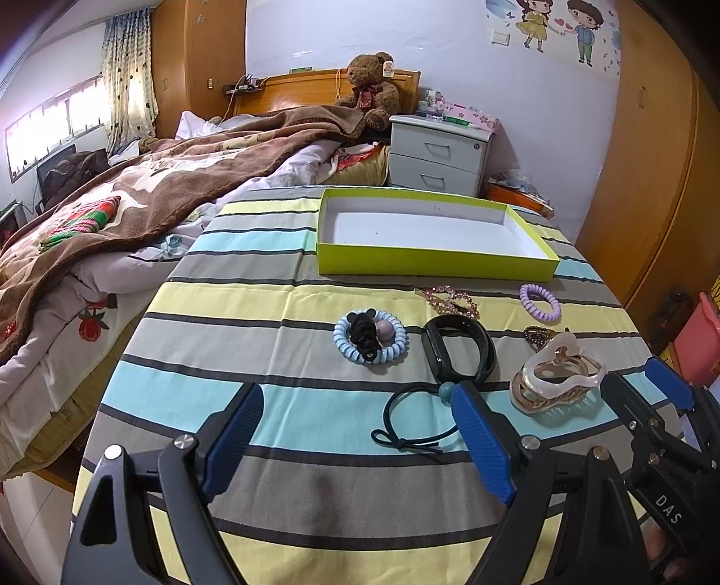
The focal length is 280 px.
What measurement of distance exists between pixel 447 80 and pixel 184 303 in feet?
5.13

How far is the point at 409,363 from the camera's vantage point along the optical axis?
0.19m

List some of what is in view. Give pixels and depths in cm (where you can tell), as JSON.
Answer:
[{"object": "empty lime-green box", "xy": [432, 261], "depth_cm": 25.2}, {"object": "sparkly pink clip", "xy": [450, 300], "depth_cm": 24.1}, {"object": "thin black hair tie", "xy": [414, 418]}, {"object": "teddy bear", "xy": [374, 90], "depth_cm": 97.0}, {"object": "white nightstand", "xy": [437, 153], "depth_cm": 92.2}, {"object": "black wristband", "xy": [459, 348], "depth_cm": 20.5}]

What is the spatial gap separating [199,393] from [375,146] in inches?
46.04

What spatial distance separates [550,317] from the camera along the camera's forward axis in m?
0.22

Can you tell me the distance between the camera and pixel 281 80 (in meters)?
1.35

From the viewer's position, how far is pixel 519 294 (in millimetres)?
257

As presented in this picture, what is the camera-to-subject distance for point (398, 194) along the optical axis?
0.35 m

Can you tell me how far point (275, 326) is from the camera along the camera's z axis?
8.40 inches

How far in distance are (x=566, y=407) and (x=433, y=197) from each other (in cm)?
31.0

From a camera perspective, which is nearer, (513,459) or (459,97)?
(513,459)

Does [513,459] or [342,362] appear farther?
[342,362]

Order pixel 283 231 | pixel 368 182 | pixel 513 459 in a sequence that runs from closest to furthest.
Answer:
pixel 513 459 → pixel 283 231 → pixel 368 182

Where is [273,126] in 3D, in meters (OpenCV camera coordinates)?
(-0.395, -0.882, 1.078)

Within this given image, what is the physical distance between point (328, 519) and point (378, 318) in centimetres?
15.1

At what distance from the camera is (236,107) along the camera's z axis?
5.256ft

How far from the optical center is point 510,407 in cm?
16.8

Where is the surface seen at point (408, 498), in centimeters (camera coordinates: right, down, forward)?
(2.9, 10.5, 12.6)
